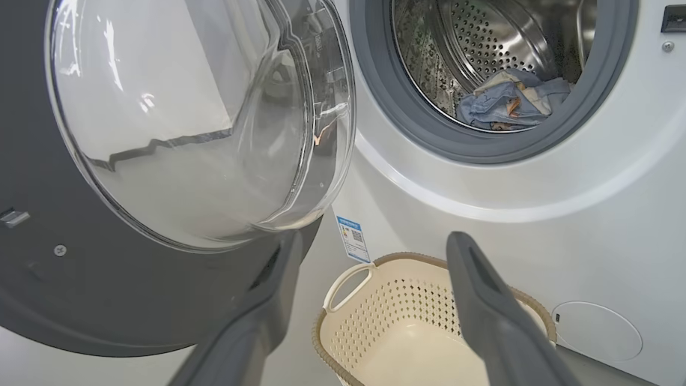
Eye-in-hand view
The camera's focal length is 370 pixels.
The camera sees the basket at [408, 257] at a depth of 56.5 centimeters.
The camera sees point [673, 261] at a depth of 33.6 centimeters.
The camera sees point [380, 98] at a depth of 51.2 centimeters.
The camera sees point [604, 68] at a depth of 30.8 centimeters.
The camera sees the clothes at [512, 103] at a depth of 48.5 centimeters.
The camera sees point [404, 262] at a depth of 57.0 centimeters.
